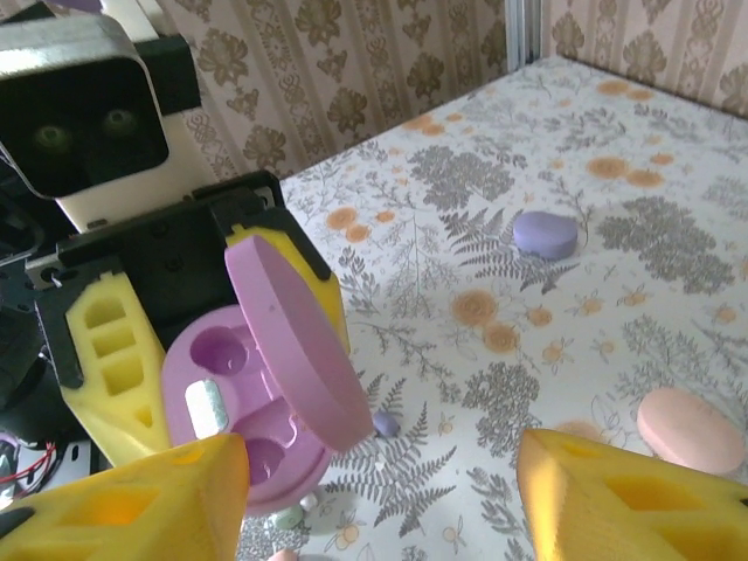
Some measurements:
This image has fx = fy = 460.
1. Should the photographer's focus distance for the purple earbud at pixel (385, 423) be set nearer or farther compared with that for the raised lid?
farther
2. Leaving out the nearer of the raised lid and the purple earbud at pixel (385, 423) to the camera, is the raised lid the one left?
no
